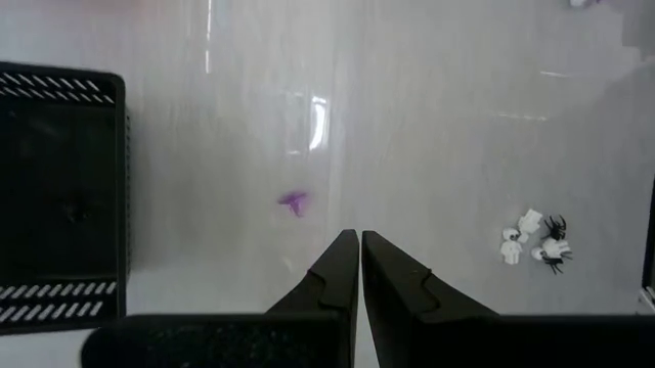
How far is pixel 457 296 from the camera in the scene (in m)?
0.064

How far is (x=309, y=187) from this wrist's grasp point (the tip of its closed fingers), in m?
0.175

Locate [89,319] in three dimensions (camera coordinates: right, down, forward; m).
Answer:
(-0.150, 0.082, 0.204)

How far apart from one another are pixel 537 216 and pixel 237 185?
0.291 metres

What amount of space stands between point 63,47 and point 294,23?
0.544 ft

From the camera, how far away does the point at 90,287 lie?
23.5cm

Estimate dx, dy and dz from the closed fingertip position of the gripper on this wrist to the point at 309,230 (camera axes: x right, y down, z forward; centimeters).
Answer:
(-2.8, 1.8, 17.6)

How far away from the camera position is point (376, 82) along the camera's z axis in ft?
0.939

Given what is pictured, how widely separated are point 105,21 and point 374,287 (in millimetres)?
271

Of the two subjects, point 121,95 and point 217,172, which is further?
point 217,172

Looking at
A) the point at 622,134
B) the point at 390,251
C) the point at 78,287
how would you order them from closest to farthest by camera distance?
1. the point at 390,251
2. the point at 78,287
3. the point at 622,134

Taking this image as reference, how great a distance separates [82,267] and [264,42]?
0.219 meters

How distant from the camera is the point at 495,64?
0.311 meters

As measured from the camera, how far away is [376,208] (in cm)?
29.8

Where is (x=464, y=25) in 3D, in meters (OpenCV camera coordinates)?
(0.122, -0.148, 0.299)

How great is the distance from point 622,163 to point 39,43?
0.544m

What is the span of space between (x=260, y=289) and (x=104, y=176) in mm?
148

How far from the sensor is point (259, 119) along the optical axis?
0.876 ft

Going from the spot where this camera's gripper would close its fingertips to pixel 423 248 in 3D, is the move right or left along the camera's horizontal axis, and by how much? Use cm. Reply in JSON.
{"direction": "right", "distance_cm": 7.7}

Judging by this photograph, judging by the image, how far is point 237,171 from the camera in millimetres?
267

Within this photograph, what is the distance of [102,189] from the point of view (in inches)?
9.50

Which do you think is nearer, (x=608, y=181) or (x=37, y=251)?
(x=37, y=251)

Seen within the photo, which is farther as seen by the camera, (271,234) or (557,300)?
(557,300)

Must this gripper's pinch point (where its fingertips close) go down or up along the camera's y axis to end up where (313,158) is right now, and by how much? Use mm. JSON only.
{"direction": "up", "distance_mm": 43}

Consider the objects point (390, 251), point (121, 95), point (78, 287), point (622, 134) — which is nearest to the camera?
point (390, 251)

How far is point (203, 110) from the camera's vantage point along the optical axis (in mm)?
257

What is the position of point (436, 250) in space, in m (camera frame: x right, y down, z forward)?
(0.101, 0.061, 0.316)
